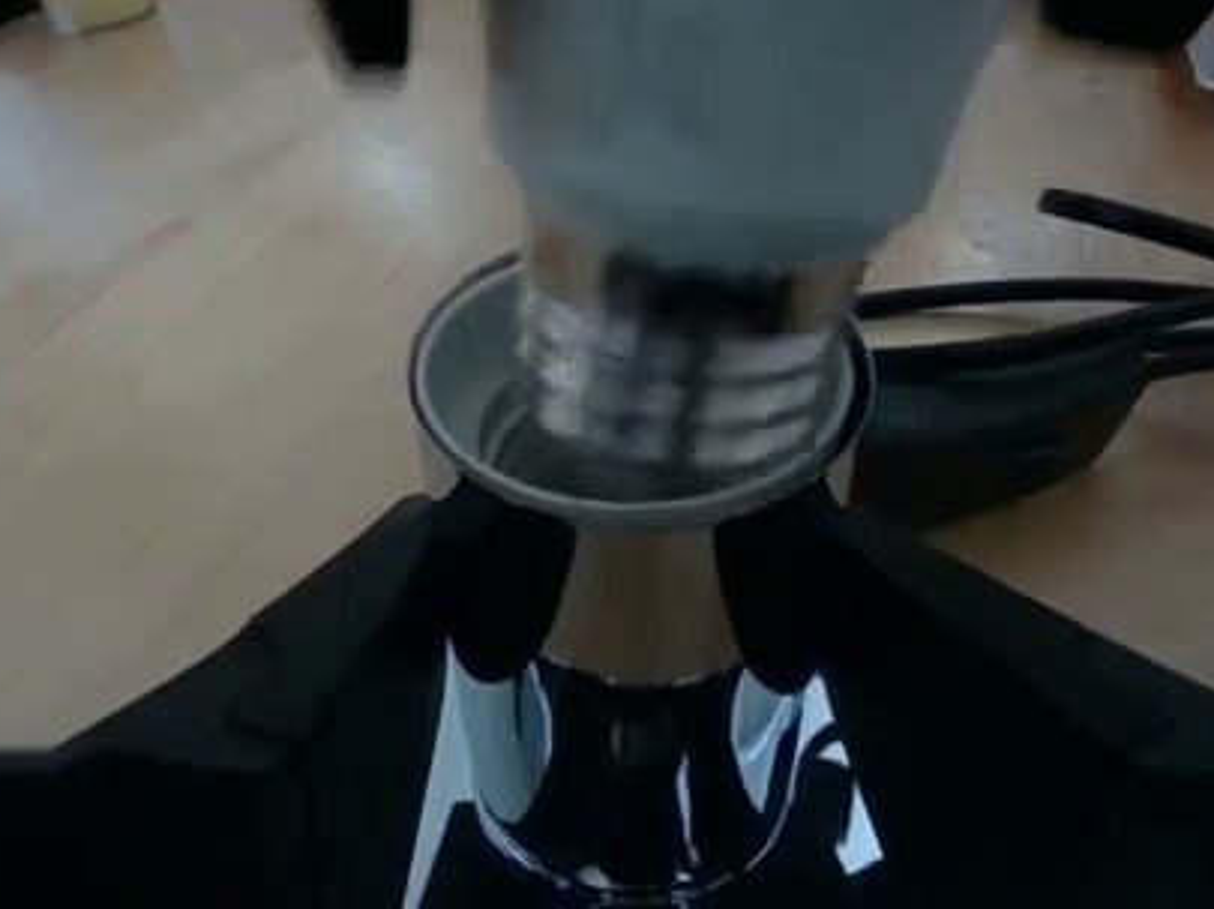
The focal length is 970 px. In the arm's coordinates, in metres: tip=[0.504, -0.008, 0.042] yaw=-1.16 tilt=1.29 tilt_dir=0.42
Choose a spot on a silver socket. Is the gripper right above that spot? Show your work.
Silver socket: at (636, 400)
Where the gripper would land: (615, 766)
Error right in the picture: about -0.001 m
Error up in the picture: about -0.018 m (measured parallel to the ground, though from here the point appears above the landing spot)
Picture right, in the arm's axes = (cos(yaw), sin(yaw)) = (cos(-1.16), sin(-1.16)) = (0.399, -0.917)
Picture up, in the arm's axes = (-sin(yaw), cos(yaw)) = (0.917, 0.399)
Move = error right * picture right + error up * picture up = -0.001 * (0.399, -0.917) + (-0.018) * (0.917, 0.399) = (-0.017, -0.006) m
New position = tip + move = (0.504, -0.008) + (-0.017, -0.006) = (0.487, -0.014) m
Length of the move = sqrt((-0.017)^2 + (-0.006)^2) = 0.018 m
Lined up (within 0.02 m)? 0.018 < 0.02, so yes
